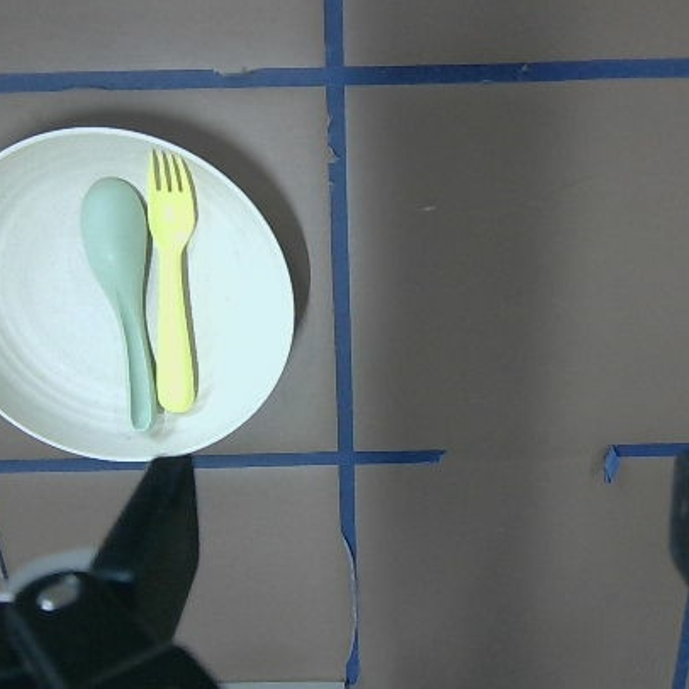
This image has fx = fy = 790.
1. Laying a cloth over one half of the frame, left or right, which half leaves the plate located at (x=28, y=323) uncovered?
Right.
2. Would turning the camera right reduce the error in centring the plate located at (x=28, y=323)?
No.
